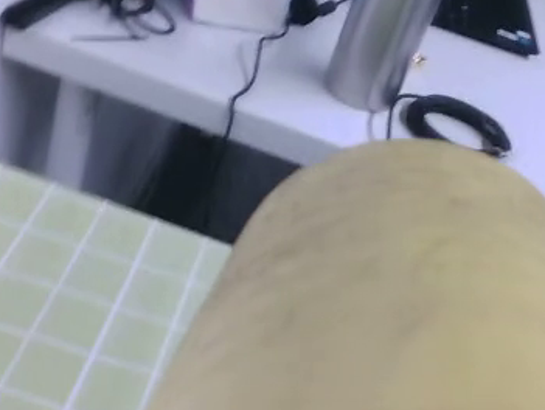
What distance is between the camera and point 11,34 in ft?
2.847

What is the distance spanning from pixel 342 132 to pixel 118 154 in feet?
2.220

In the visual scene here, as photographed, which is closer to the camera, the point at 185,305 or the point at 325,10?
the point at 185,305

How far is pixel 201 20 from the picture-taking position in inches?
38.04

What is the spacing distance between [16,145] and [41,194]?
1.084 feet

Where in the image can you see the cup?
[418, 331]

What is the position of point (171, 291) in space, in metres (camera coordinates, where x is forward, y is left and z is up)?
(0.646, 0.069, -0.059)

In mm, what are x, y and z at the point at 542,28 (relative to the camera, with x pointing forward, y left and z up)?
(1243, -356, 233)

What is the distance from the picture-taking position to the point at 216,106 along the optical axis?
2.834 feet

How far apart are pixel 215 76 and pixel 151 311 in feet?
1.079

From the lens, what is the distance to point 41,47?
869 millimetres

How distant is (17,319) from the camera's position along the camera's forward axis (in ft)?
1.930

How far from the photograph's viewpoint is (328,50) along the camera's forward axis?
100.8 cm

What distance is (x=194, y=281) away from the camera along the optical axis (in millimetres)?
659

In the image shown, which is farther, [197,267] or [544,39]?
[544,39]

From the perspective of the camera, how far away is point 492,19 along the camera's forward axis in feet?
3.921

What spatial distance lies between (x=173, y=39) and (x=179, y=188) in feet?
3.383

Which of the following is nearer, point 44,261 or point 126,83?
point 44,261
